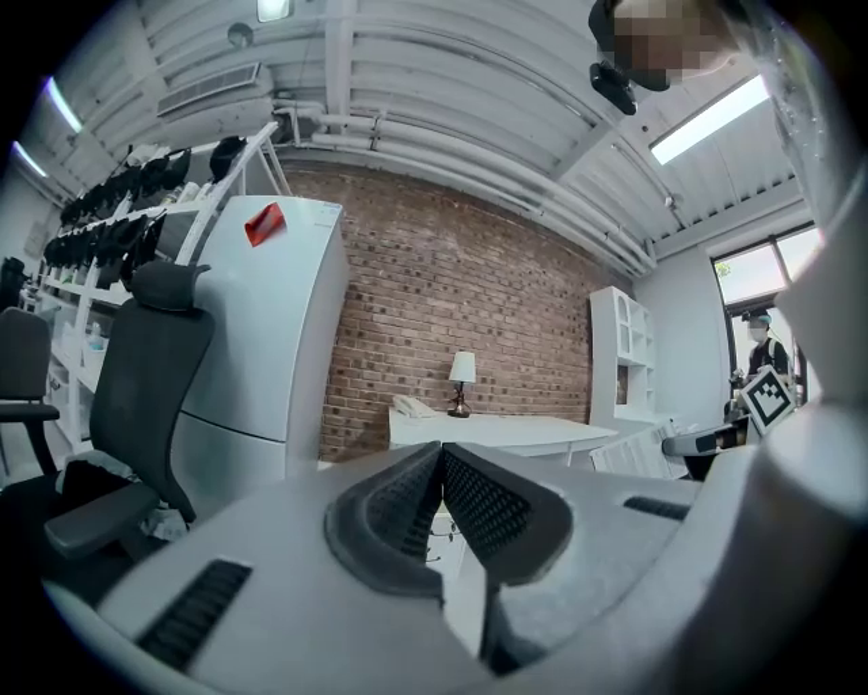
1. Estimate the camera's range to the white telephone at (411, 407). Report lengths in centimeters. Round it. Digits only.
97
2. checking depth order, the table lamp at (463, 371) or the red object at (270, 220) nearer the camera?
red object
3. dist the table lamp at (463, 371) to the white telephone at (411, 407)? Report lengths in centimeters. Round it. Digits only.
36
